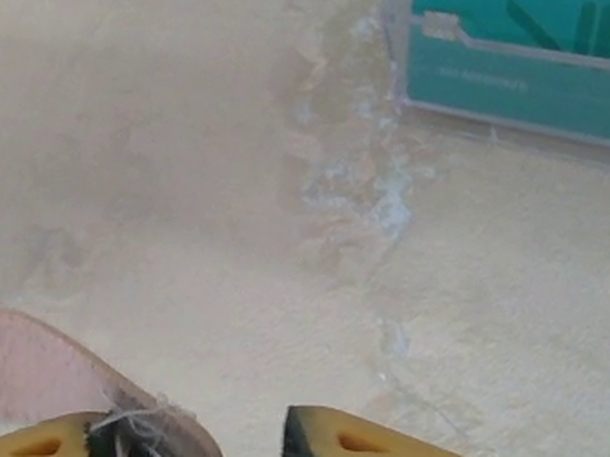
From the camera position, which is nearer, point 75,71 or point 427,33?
point 427,33

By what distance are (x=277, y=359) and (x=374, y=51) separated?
0.120 m

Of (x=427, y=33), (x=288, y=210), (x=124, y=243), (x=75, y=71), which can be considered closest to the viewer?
(x=427, y=33)

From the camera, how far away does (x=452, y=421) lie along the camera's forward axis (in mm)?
238

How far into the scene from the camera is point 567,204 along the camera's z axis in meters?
0.239

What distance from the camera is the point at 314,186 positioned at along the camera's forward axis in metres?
0.271

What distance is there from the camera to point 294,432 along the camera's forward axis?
8.9cm

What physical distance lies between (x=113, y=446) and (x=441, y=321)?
16.8 centimetres

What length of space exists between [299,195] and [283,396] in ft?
0.239

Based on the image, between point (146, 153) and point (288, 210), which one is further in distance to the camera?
point (146, 153)

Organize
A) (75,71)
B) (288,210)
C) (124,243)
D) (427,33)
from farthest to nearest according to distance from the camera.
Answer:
(75,71) > (124,243) > (288,210) > (427,33)

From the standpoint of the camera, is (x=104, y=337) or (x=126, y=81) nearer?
(x=104, y=337)

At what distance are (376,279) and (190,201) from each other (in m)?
0.083

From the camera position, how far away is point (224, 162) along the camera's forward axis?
11.27 inches

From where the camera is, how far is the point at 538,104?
0.764 feet

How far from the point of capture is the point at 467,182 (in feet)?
0.825

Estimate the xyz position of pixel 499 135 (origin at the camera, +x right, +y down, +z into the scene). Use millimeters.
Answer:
(64, -31, 250)

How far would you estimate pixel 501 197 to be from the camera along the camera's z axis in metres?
0.246

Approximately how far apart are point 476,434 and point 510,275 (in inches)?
1.98

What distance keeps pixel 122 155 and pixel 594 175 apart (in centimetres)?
18.2

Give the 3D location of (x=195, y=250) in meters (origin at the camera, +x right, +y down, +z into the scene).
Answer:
(-0.044, 0.009, 0.283)

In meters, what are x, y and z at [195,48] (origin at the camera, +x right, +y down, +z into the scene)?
(-0.047, -0.078, 0.303)

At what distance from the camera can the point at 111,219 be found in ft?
0.984
